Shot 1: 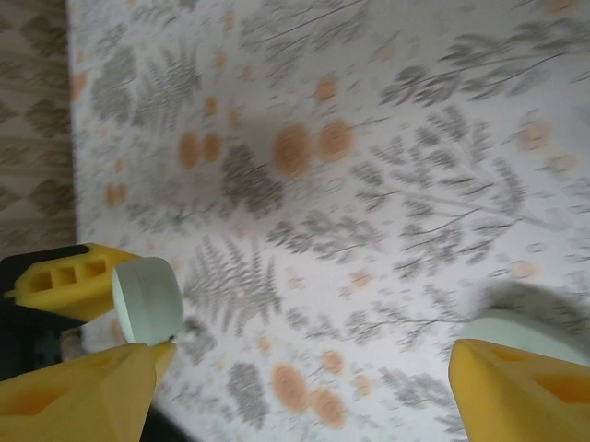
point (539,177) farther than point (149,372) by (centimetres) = 8
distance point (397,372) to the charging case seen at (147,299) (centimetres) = 16
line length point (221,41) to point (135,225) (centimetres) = 27
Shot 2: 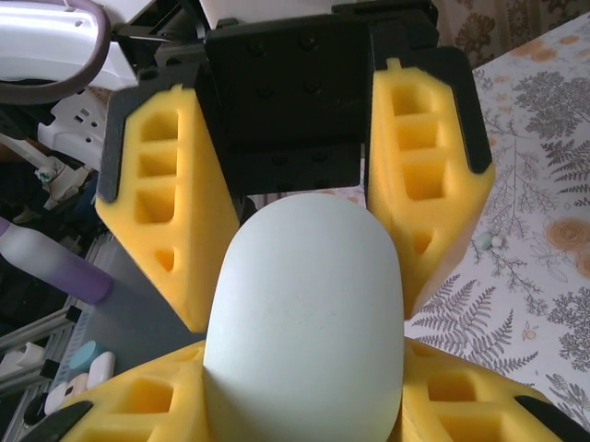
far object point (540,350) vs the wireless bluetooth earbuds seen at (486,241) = wireless bluetooth earbuds seen at (486,241)
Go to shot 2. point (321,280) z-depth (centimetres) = 7
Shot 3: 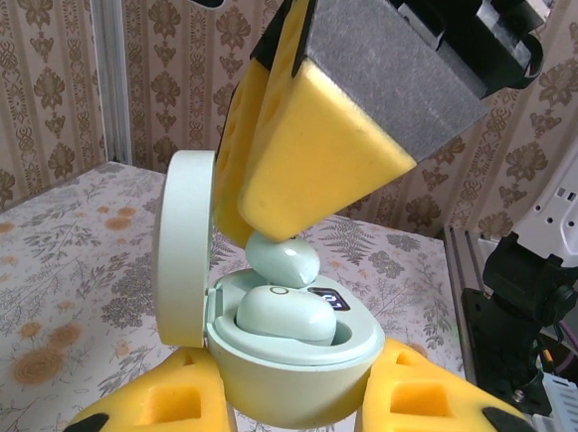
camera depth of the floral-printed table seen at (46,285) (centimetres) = 48
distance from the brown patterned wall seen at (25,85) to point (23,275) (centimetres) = 35
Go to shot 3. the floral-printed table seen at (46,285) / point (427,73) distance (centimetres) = 53
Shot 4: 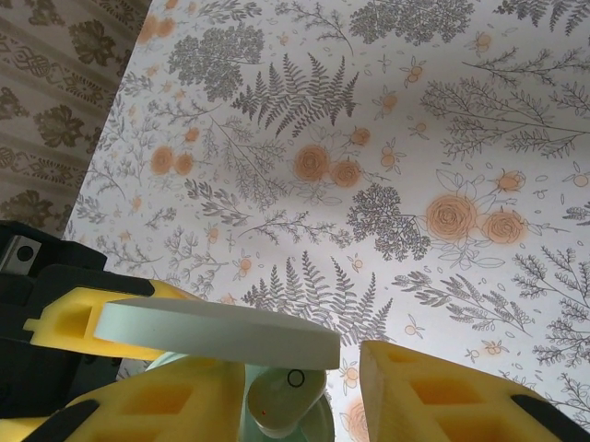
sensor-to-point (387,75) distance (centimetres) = 36
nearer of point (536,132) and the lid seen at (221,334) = lid seen at (221,334)
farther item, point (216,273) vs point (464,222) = point (216,273)
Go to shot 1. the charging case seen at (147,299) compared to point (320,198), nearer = charging case seen at (147,299)
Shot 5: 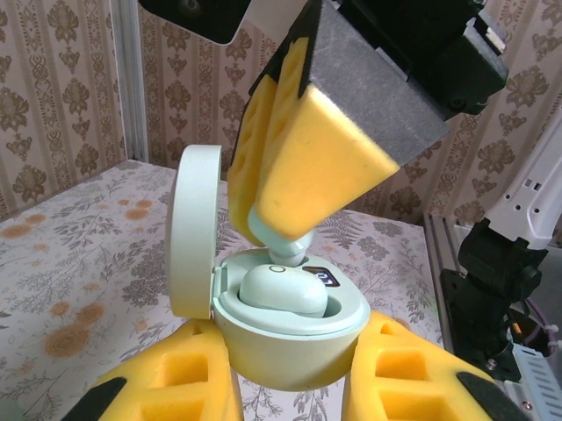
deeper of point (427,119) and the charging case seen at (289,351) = point (427,119)
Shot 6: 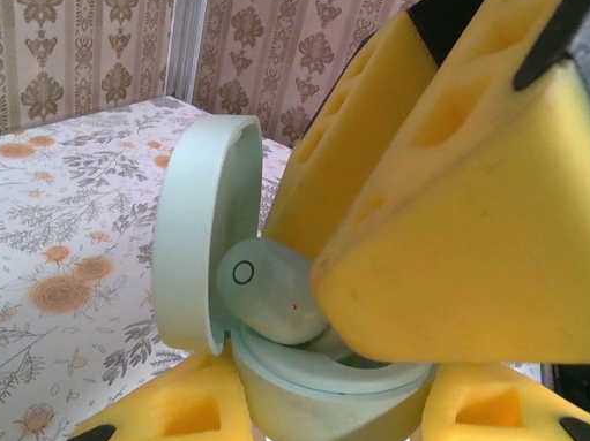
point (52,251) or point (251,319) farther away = point (52,251)
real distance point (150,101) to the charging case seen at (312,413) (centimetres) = 83
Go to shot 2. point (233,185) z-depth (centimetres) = 14
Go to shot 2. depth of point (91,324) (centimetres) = 70
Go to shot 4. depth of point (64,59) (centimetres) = 54
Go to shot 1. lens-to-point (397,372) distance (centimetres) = 23
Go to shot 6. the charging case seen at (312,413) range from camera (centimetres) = 7
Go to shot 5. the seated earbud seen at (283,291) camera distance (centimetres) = 9
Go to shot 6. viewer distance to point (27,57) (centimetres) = 62
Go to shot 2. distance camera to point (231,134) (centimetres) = 14
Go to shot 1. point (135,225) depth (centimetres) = 47
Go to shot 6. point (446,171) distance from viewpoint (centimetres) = 4
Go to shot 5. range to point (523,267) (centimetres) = 40
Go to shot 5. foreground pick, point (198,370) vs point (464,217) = point (198,370)
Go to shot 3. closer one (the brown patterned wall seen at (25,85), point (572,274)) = point (572,274)
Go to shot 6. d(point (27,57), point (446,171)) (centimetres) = 72
